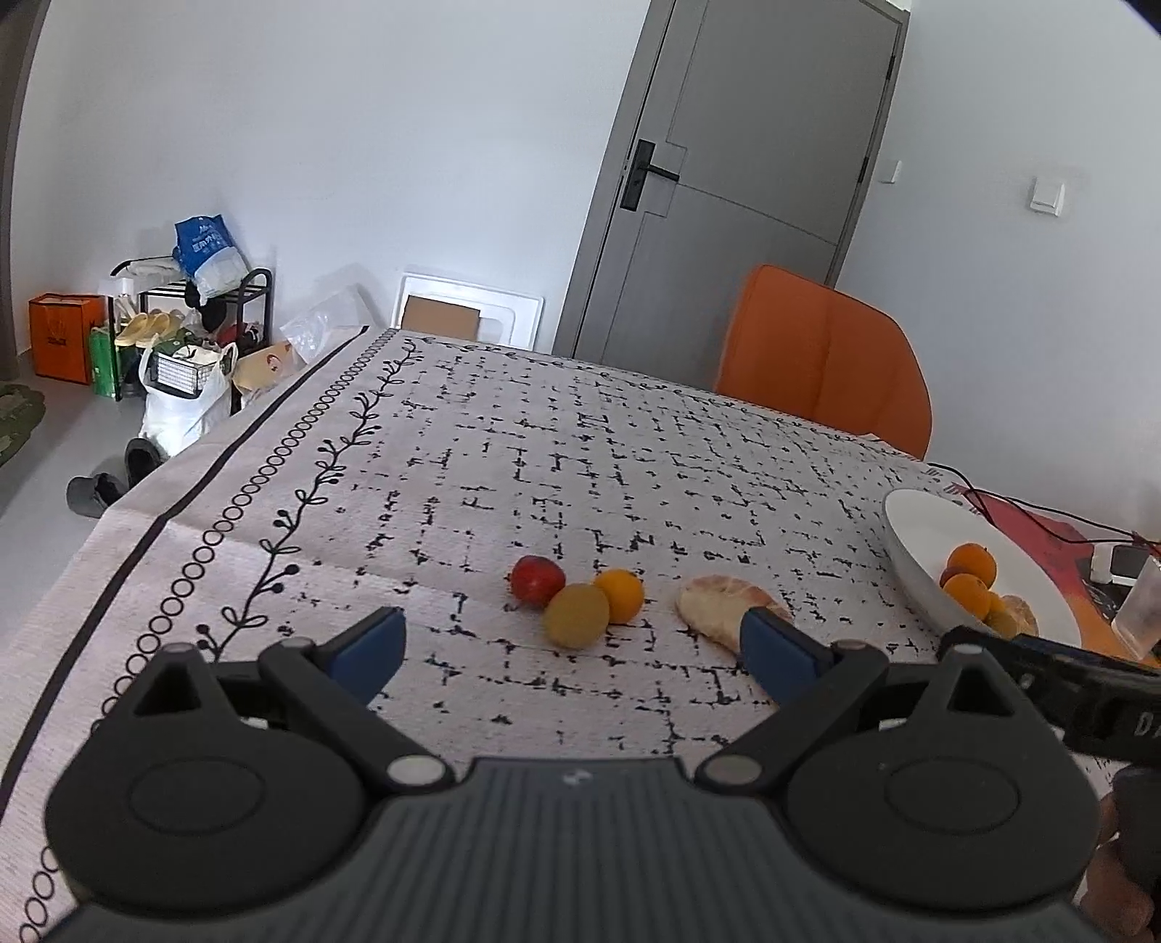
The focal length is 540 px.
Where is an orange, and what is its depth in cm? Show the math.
Pixel: (622, 587)
Edge pixels: (611, 570), (633, 618)
Size in pixels = √((633 - 611)² + (618 - 570)²) = 53 px
Real size ≈ 2.4 cm
Distance from the camera = focal length × real size / size in pixels = 540 × 2.4 / 53 = 24.5 cm
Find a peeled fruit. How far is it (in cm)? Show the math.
Pixel: (574, 620)
Edge pixels: (542, 616), (609, 616)
Size in pixels = 609 - 542 = 67 px
Real size ≈ 2.8 cm
Distance from the camera = focal length × real size / size in pixels = 540 × 2.8 / 67 = 22.6 cm
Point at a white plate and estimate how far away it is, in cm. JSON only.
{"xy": [925, 525], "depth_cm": 37.9}
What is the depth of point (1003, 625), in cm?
27.5
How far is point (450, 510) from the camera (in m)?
0.272
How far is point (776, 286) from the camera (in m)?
0.776
